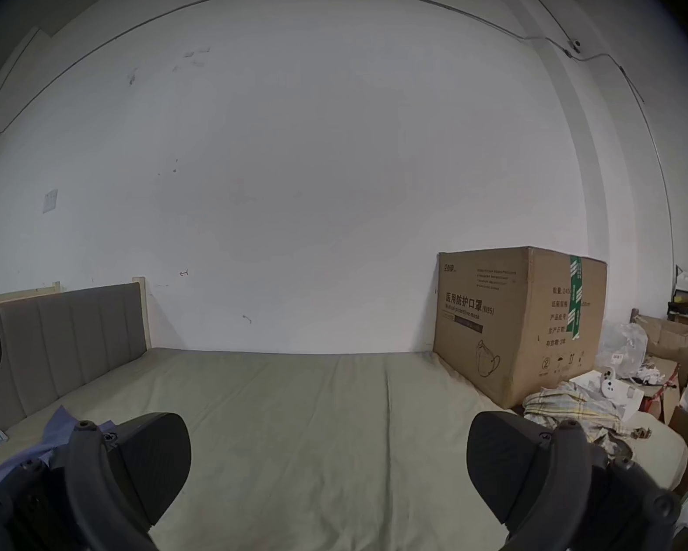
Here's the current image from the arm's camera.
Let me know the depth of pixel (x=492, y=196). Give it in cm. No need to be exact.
Approx. 117 cm.
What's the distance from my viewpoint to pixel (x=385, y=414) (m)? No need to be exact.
Approx. 0.61 m.
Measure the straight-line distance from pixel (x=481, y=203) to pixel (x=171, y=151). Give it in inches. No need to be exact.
Approx. 66 in.
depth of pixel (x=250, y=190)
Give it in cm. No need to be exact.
Approx. 108 cm.
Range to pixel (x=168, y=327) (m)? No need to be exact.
Approx. 1.05 m.
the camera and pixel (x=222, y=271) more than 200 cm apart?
Nope.
